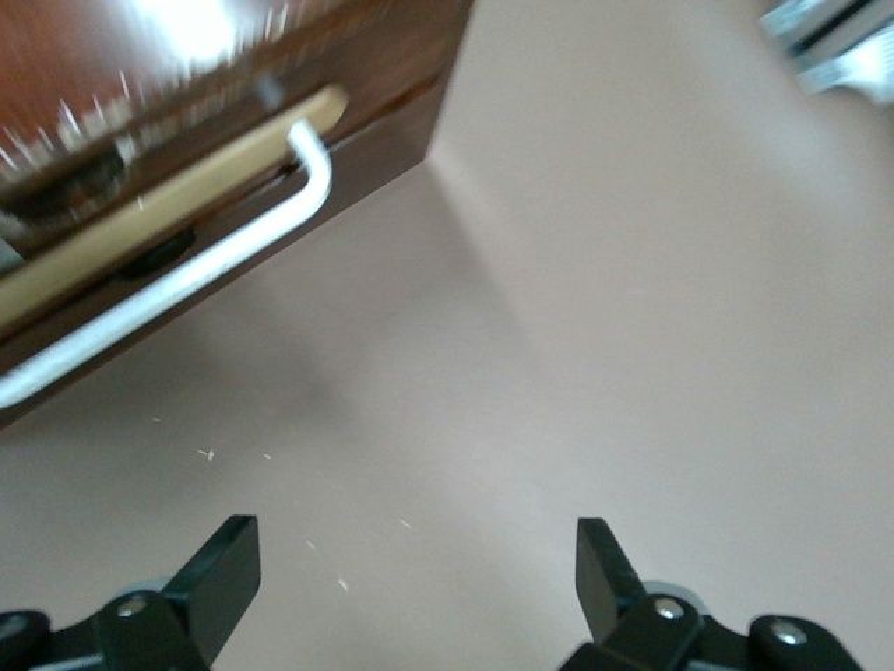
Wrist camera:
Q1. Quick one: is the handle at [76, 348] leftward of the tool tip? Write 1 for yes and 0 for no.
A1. 1

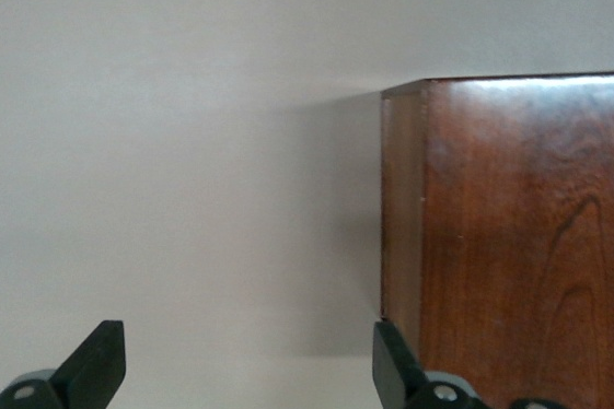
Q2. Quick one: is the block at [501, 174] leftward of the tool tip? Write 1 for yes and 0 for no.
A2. 0

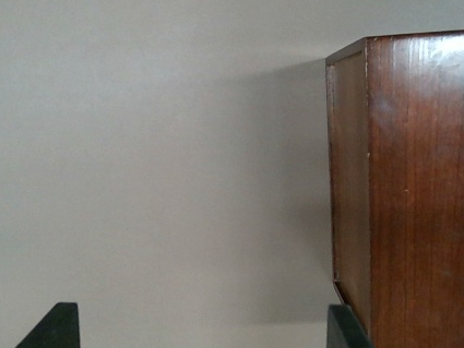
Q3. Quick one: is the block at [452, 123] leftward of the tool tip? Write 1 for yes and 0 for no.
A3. 0

